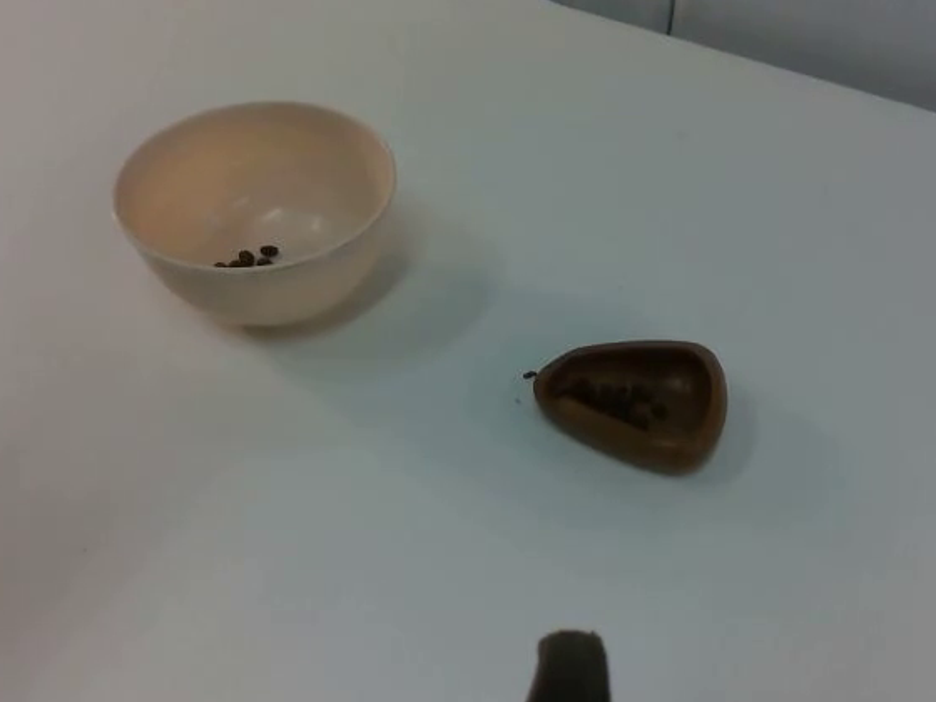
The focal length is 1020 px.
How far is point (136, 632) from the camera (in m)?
0.433
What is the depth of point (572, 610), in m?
0.441
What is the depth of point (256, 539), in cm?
46.4
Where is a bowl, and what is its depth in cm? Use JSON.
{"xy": [295, 178], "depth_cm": 59.4}
